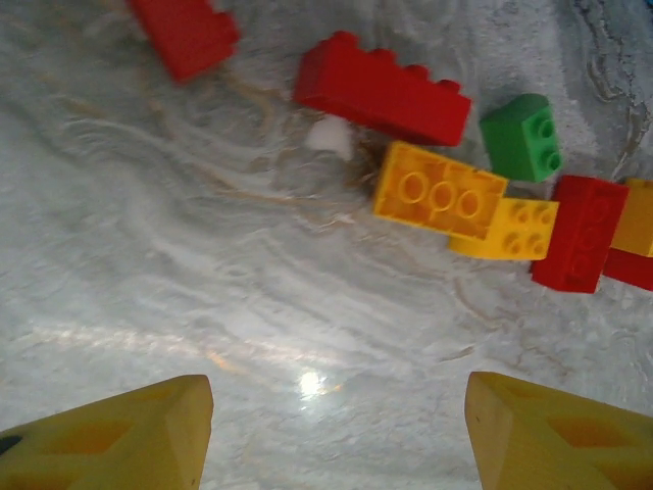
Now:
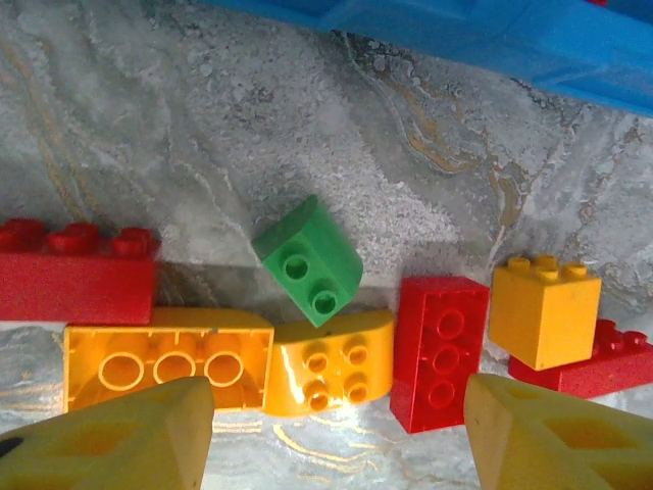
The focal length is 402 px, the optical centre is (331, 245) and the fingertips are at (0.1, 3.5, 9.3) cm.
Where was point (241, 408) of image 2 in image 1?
[472, 238]
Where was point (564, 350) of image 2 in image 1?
out of view
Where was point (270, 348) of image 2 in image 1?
[501, 195]
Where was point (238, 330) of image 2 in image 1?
[487, 174]
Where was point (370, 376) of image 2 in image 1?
[544, 239]
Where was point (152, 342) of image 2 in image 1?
[434, 171]
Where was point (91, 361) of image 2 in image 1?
[399, 174]
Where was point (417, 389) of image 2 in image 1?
[571, 255]
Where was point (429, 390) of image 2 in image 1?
[574, 260]
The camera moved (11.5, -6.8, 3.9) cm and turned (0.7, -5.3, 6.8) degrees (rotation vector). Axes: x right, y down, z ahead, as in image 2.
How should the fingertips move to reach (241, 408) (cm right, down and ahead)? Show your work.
In image 1: (472, 238)
Lens distortion: small
Corrected for the turn = (472, 238) rotated by (-0.7, 5.3, -6.8) degrees = (514, 223)
Disparity in x = 514 − 241 = 273 px
Pixels from centre = 514 − 331 = 183 px
Depth = (focal length × move right − pixels from centre × move ahead) ÷ disparity = (402 × 11.5 − 183 × 3.9) ÷ 273 = (4623 − 713.7) ÷ 273 = 3909.3 ÷ 273 = 14.3 cm
Right of the camera = (x − centre x) × depth ÷ focal length = (241 − 331) × 14.3 ÷ 402 = -3.2 cm
Down from the camera = (y − centre y) × depth ÷ focal length = (408 − 245) × 14.3 ÷ 402 = 5.8 cm
From the fingertips = (right, down, depth) − fingertips = (-3.2, 5.8, 14.3) − (0.1, 3.5, 9.3) = (-3.3, 2.3, 5.0) cm
Would closing now pinch that exact spot? no
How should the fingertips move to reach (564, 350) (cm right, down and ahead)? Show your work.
In image 1: out of view, so can't triangulate
Depth ≈ 17.4 cm
Right of the camera = (x − centre x) × depth ÷ focal length = (564 − 331) × 17.4 ÷ 402 = 10.1 cm
Down from the camera = (y − centre y) × depth ÷ focal length = (350 − 245) × 17.4 ÷ 402 = 4.5 cm
From the fingertips = (right, down, depth) − fingertips = (10.1, 4.5, 17.4) − (0.1, 3.5, 9.3) = (10.0, 1.0, 8.1) cm
Would closing now pinch that exact spot? no
